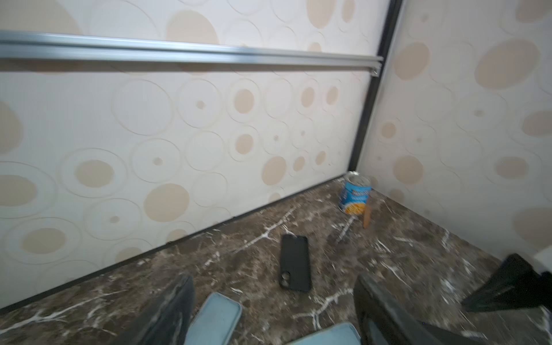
Along the camera's viewing axis, the phone at pixel x=294, y=279 is 43.8 centimeters out.
Distance from the fingertips to the light blue case at pixel x=211, y=327: 35.6 centimeters.
The side of the gripper that the phone at pixel x=294, y=279 is on is the right.
